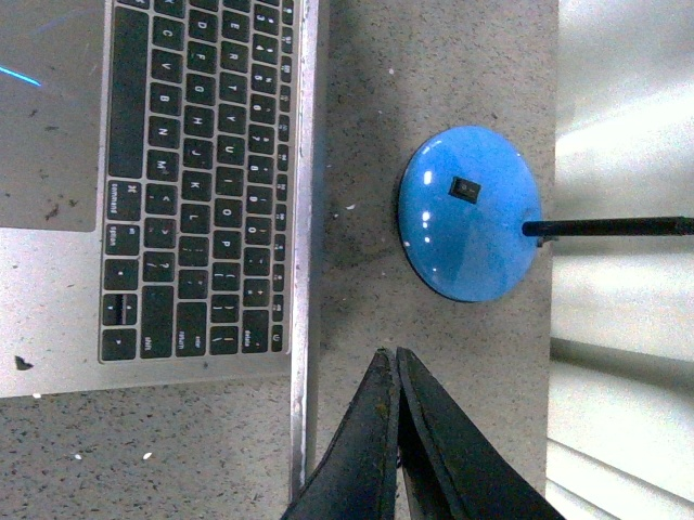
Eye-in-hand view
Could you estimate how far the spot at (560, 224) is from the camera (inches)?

12.3 in

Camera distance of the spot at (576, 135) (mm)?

388 mm

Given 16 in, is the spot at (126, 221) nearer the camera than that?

yes

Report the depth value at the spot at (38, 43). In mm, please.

221 mm

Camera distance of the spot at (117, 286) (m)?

0.235 m

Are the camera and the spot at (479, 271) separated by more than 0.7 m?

no

